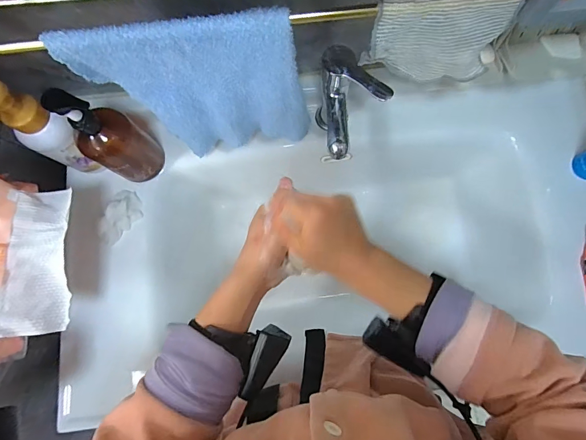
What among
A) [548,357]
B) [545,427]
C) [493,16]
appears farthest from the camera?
[493,16]

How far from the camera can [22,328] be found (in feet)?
1.38

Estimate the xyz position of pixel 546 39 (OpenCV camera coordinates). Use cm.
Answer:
(35.6, -25.5, 46.5)

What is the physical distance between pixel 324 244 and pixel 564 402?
0.727 ft

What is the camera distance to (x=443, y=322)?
313mm

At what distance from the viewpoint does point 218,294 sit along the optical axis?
354mm

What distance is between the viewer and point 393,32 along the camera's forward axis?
324 millimetres

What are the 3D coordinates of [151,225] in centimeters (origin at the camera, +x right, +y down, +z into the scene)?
(-23.0, 0.8, 59.7)

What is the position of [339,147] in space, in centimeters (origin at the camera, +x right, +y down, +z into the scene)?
(6.4, -10.0, 47.9)

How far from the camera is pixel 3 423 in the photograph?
373 mm

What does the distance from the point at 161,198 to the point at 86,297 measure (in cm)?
18.7

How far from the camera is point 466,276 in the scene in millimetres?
665

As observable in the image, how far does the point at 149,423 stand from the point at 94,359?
1.051 ft

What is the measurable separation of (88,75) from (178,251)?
0.33 m

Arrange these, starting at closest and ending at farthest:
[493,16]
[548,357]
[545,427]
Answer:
1. [545,427]
2. [548,357]
3. [493,16]

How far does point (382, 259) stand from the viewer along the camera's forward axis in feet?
1.14

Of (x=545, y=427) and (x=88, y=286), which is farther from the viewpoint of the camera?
(x=88, y=286)

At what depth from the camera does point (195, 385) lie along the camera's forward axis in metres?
0.32

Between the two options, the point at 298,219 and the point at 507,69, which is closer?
the point at 298,219

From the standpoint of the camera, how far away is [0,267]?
419mm

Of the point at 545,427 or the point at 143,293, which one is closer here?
the point at 545,427

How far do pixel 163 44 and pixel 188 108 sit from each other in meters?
0.12

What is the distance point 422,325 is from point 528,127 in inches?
18.14
